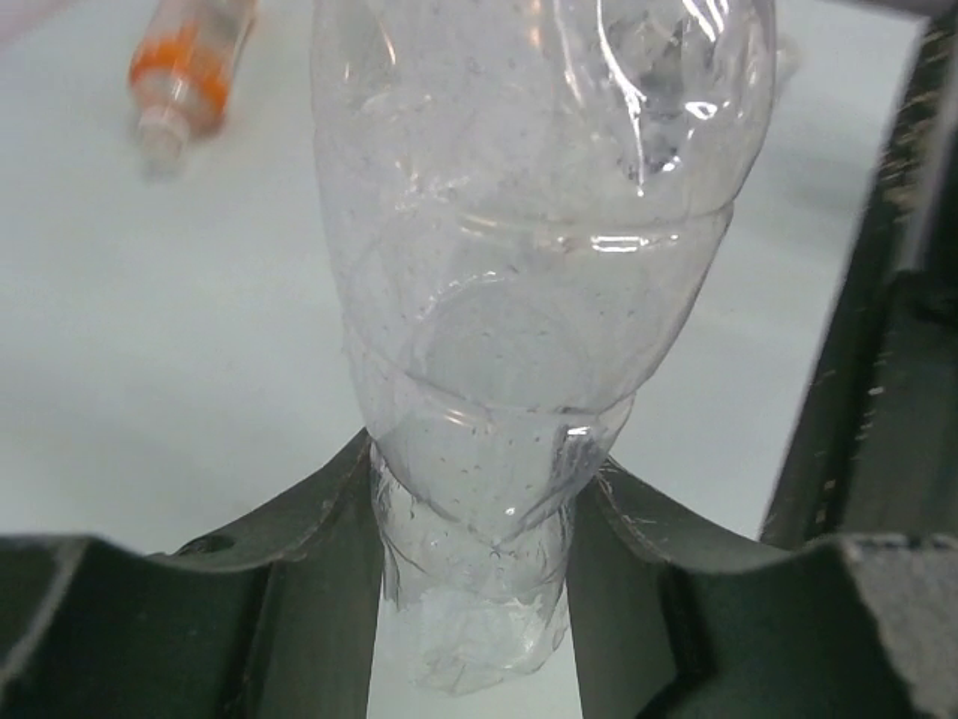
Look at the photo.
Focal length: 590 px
The longest measurement of the small white cap seen at (165, 128) is around 1.9 inches.
From the image, the width of the small white cap seen at (165, 128) is estimated at 1.3 inches.
Measured from the camera, the small white cap seen at (165, 128) is 15.8 inches away.
